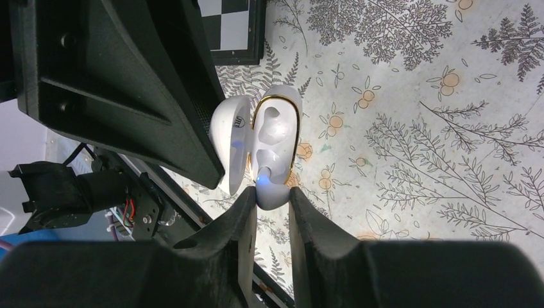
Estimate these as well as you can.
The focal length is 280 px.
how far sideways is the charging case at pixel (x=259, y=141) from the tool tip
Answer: Around 0.7 centimeters to the left.
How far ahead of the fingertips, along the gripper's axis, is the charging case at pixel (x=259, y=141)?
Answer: 1.3 centimeters more.
